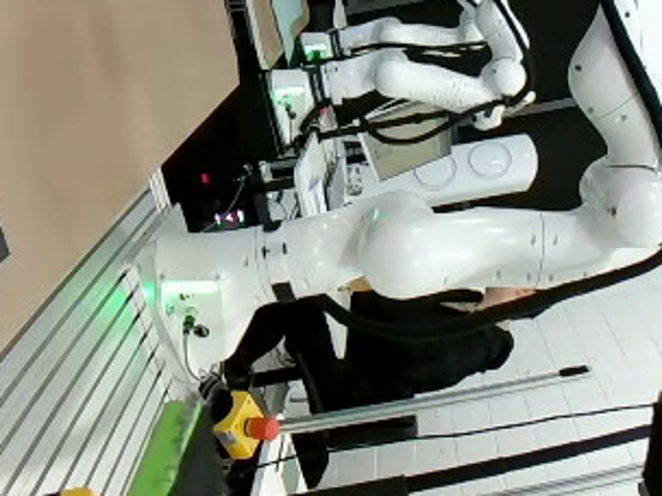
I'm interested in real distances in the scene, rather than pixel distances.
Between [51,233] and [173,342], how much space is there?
529 mm

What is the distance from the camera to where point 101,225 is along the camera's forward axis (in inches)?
24.19

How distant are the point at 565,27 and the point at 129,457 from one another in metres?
4.83

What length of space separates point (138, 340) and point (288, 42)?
1.75 m

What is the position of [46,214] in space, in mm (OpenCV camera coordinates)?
(-196, -21, 521)

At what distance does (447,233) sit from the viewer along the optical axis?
100.5cm

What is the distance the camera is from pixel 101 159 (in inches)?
24.96

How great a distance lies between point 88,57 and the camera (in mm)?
631

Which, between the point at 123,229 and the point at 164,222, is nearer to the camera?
the point at 123,229

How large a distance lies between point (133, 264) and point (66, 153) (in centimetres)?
45.5

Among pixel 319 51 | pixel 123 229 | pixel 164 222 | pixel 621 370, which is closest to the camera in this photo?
pixel 123 229

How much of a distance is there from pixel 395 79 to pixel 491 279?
4.072 feet

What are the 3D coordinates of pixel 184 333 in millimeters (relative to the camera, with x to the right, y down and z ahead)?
(-202, 118, 1066)

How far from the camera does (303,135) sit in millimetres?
2367

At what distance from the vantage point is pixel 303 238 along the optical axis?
107.9 centimetres

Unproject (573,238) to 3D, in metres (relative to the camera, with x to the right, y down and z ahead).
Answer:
(0.313, -0.011, 0.989)

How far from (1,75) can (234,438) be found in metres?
0.76

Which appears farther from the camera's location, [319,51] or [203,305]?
[319,51]

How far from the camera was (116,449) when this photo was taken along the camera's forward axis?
87.3cm

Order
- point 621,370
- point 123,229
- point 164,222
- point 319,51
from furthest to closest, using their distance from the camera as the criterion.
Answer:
point 621,370 > point 319,51 > point 164,222 > point 123,229

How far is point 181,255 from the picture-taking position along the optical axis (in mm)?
1069

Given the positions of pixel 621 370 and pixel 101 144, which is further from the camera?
pixel 621 370

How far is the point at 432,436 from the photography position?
3.76m
